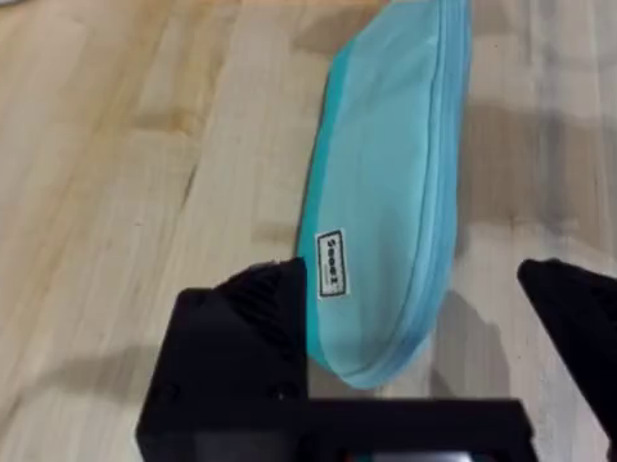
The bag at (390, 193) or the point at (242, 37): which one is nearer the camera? The bag at (390, 193)
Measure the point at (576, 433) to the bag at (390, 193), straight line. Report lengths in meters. 0.187 meters
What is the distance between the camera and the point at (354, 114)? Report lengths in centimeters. 25.3 centimeters
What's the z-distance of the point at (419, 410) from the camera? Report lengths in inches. 4.1 inches
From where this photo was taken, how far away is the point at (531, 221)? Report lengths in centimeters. 31.3 centimeters
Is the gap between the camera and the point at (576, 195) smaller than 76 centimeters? Yes
